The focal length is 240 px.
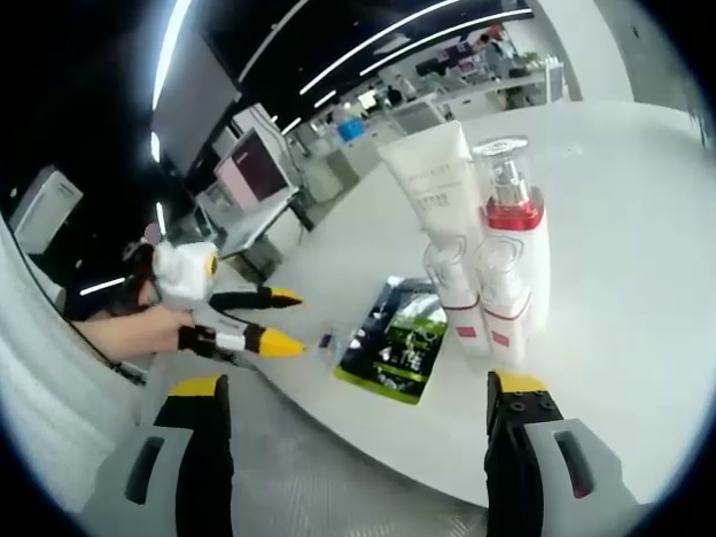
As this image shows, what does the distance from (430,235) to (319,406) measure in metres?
0.222

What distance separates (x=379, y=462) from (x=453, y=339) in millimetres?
142

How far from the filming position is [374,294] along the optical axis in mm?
353

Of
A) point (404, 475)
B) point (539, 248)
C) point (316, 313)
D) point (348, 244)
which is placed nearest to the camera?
point (539, 248)

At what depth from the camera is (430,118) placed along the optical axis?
1.642 metres

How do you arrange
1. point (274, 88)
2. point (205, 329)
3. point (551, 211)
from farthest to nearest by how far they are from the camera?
1. point (274, 88)
2. point (551, 211)
3. point (205, 329)

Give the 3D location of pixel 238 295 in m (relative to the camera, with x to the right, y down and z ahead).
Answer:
(-0.161, 0.036, 0.297)

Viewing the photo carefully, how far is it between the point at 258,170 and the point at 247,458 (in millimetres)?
750

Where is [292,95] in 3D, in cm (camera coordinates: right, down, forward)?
(-126.7, -333.9, 370.8)

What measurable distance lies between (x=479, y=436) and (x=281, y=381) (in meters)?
0.270

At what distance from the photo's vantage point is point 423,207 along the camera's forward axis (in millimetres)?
162

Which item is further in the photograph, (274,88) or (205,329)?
(274,88)

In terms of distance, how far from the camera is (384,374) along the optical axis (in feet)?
0.779

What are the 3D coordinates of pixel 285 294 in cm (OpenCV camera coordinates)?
(-10.1, 3.6, 32.6)

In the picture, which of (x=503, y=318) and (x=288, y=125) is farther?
(x=288, y=125)

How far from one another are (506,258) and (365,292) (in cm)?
27.0

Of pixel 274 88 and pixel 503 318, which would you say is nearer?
pixel 503 318

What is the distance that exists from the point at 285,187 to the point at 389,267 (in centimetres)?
47.9

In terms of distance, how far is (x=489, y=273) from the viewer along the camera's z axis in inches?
4.77

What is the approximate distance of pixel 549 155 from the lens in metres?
0.358

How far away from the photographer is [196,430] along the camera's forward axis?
5.6 cm

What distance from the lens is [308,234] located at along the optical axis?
0.750 meters

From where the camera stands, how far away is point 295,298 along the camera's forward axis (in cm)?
32.8
